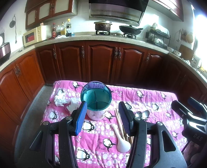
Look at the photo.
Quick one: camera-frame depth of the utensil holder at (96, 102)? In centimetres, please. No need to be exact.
Roughly 31 cm.
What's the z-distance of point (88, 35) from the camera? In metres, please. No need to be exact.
Roughly 0.78 m.
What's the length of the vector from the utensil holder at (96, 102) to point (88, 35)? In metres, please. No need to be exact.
Roughly 0.79 m.
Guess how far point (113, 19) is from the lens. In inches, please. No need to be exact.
Roughly 40 in.
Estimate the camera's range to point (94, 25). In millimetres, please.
Roughly 1095 mm.
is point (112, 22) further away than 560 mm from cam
Yep.
